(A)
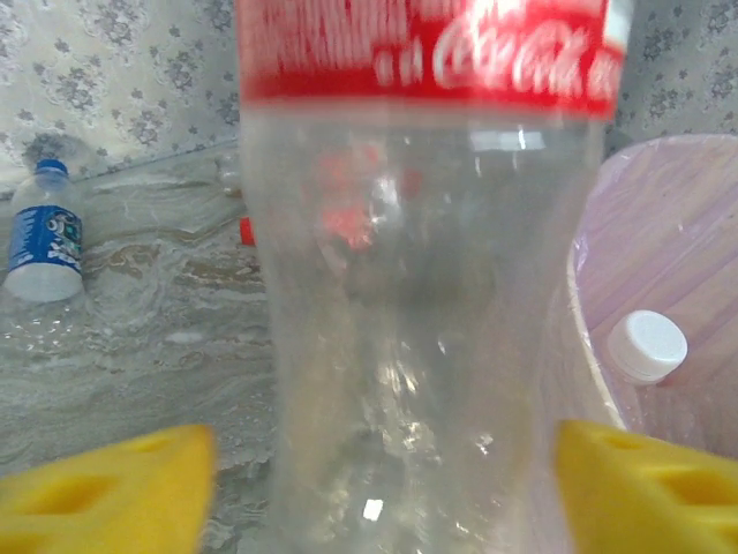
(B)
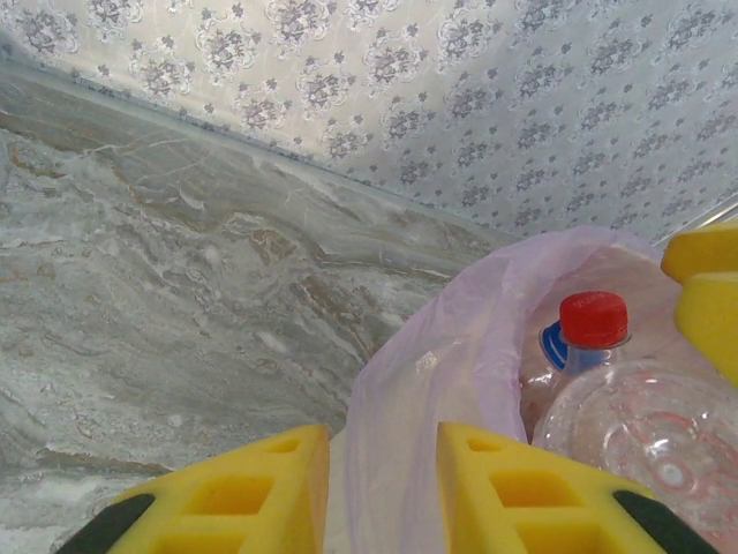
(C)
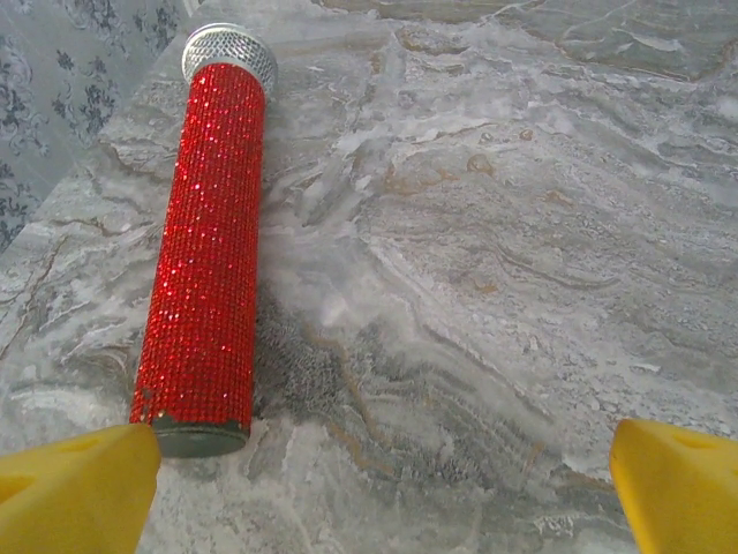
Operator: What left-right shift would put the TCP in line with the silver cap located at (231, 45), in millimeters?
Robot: 80 mm left
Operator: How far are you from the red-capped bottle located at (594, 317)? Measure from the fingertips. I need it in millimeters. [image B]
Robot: approximately 145 mm
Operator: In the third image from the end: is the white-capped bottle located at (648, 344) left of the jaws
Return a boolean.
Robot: false
